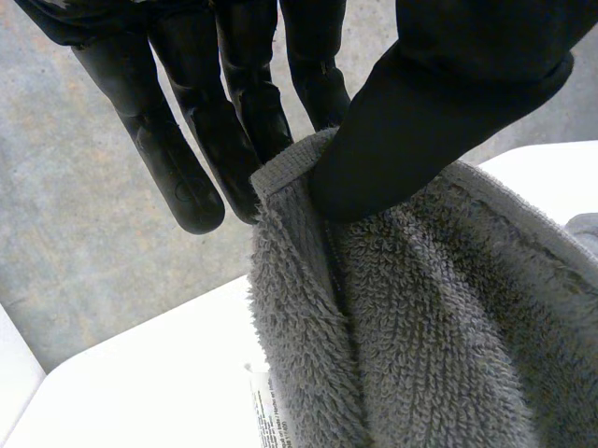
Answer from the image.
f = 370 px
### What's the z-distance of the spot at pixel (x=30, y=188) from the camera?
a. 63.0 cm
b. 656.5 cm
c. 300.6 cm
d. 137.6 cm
a.

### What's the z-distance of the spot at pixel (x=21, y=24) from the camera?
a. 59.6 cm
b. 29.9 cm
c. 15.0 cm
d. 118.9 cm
a.

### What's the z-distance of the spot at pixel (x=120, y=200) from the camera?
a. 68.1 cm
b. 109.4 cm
a.

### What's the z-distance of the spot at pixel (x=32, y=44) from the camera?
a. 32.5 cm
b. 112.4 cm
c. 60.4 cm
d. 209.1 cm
c.

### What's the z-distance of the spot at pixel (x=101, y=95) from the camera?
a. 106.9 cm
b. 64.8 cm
b.

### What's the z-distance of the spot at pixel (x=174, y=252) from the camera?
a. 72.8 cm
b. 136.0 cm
a.

